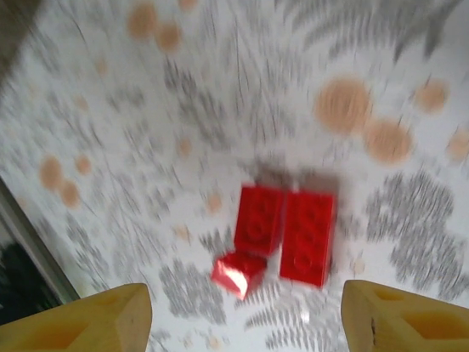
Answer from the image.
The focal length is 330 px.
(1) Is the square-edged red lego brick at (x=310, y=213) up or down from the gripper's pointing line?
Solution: down
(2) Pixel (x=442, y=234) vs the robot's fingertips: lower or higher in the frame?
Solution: higher
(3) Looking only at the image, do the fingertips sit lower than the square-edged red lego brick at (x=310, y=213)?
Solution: yes
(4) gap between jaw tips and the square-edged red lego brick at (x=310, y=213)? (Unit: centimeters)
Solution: approximately 14.4 cm
